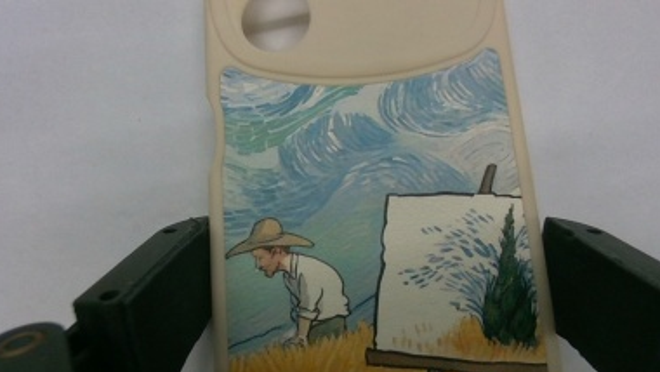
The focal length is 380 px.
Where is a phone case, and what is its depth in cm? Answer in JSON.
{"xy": [382, 318], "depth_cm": 7.7}
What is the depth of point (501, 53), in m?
0.090
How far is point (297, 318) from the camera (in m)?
0.076
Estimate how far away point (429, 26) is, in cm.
9.1
